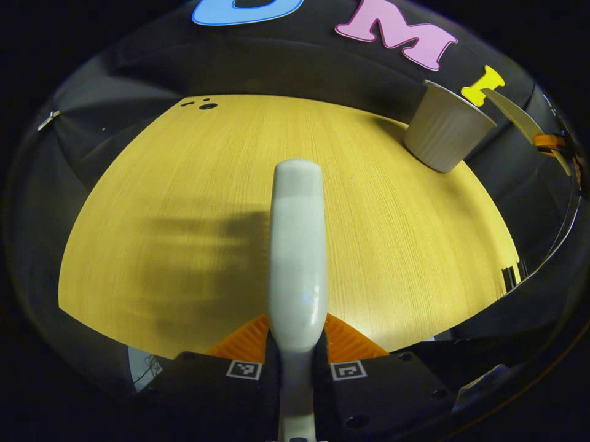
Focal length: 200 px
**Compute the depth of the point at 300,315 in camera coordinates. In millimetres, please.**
97

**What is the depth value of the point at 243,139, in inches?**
13.6

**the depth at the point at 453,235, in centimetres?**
29.6

